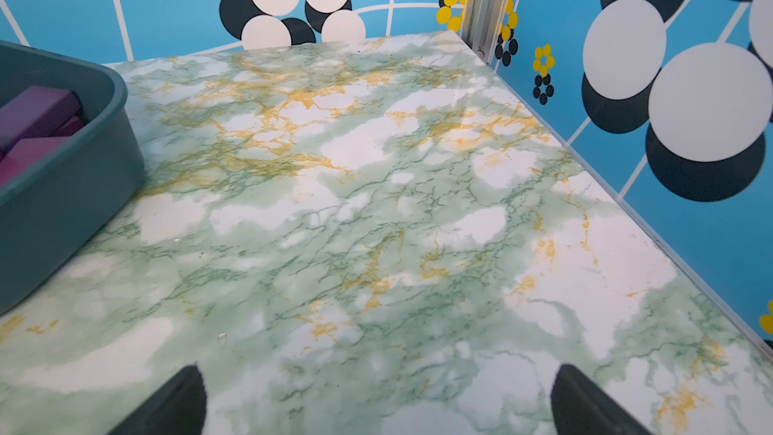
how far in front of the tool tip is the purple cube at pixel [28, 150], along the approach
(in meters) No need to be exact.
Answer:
0.13m.
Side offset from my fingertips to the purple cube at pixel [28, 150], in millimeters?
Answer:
Left 197mm.
